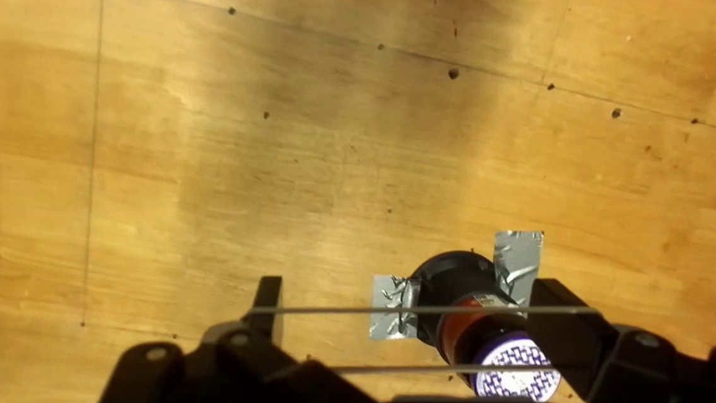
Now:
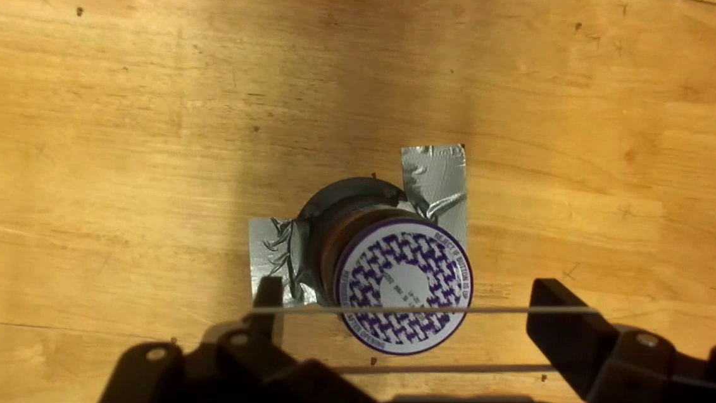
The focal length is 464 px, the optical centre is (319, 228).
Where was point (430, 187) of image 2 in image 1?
[513, 261]
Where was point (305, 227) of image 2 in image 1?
[417, 285]
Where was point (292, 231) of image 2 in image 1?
[406, 286]
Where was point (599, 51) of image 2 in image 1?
[659, 168]
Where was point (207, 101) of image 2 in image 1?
[355, 188]
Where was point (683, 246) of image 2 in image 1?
[691, 313]
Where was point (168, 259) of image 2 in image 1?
[312, 300]
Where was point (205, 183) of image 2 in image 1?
[346, 248]
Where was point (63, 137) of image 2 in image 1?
[243, 209]
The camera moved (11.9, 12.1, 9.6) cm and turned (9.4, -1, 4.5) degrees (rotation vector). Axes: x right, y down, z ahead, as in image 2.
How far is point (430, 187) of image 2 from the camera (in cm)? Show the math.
In image 1: (513, 261)
Lens distortion: small
Corrected for the turn = (513, 261) rotated by (-9.4, 1, -4.5) degrees = (532, 323)
Shift in y = 323 - 187 = 136 px
Pixels from centre = 323 - 228 = 95 px
Depth = (focal length * move down - pixels from centre * move ahead) / shift = (464 * 12.1 - 95 * 9.6) / 136 = (5614.4 - 912) / 136 = 4702.4 / 136 = 34.6 cm
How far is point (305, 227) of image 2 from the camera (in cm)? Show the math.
In image 1: (417, 285)
Lens distortion: small
Corrected for the turn = (417, 285) rotated by (-9.4, 1, -4.5) degrees = (436, 356)
Shift in x = 436 - 305 = 131 px
Pixels from centre = 436 - 319 = 117 px
Depth = (focal length * move right - pixels from centre * move ahead) / shift = (464 * 11.9 - 117 * 9.6) / 131 = (5521.6 - 1123.2) / 131 = 4398.4 / 131 = 33.6 cm
